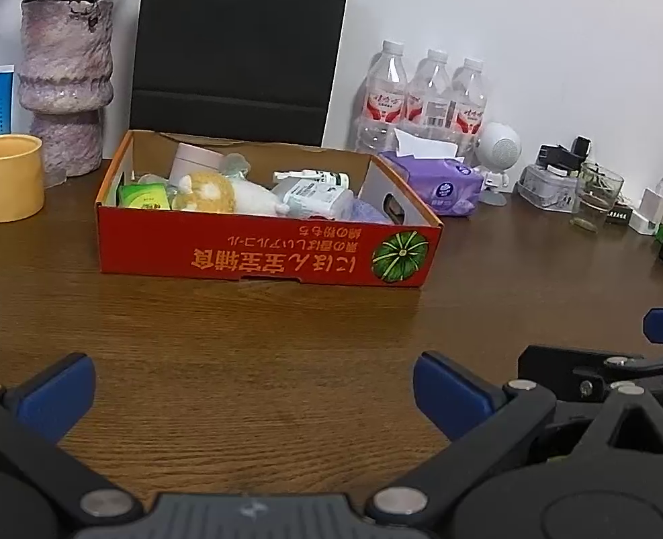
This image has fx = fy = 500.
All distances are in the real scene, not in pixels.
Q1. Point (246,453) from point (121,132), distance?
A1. 22.1 in

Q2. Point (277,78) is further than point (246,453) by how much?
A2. Roughly 11.8 in farther from the camera.

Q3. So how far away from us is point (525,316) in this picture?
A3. Somewhere near 20.5 in.

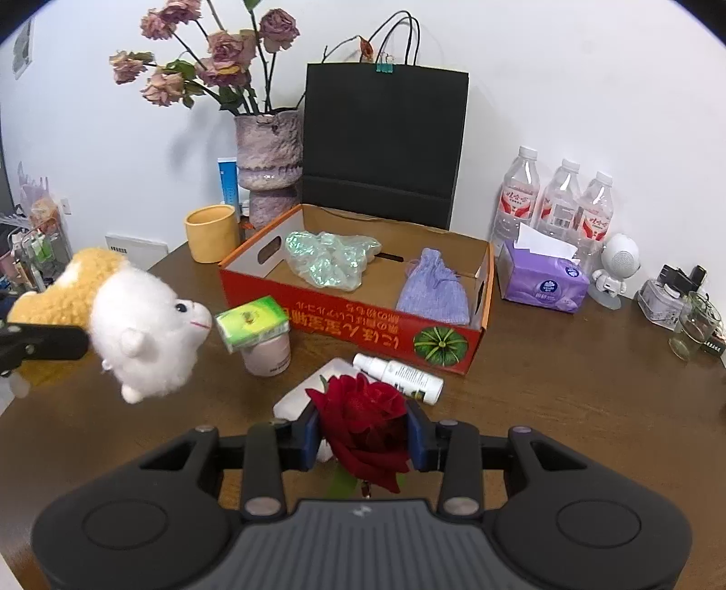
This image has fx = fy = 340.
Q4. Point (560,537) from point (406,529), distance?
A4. 1.1 in

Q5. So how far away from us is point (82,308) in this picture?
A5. Somewhere near 5.3 in.

